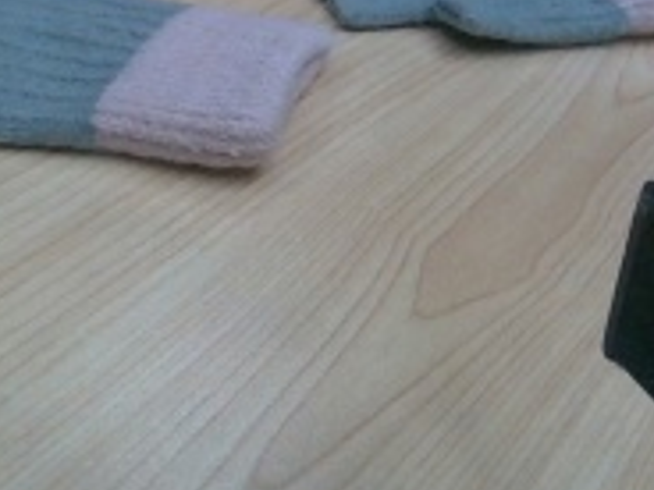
Query: Is the surface at (648,307) or is the surface at (538,260) the farther one from the camera?
Result: The surface at (538,260)
Query: I need to know which of the surface at (204,179) and the surface at (378,431) is farther from the camera.
Result: The surface at (204,179)
Query: Tell me the distance between the surface at (204,179) and the surface at (161,406). In cm, please. No need to be exact.
Result: 8 cm
Query: If I drew a straight line from the surface at (378,431) to the surface at (606,481), how long would it be? In cm, please. No need to be exact.
Result: 4 cm
Query: In this picture, how far from the camera is the surface at (353,484)? In cm, please. No need to be exact.
Result: 15 cm
Query: the camera and the surface at (606,481) less than 30 cm apart? (yes/no)
Result: Yes
Query: How much distance lies between the surface at (353,484) and the surface at (538,260), point to point? In cm, please. No need to be exact.
Result: 8 cm
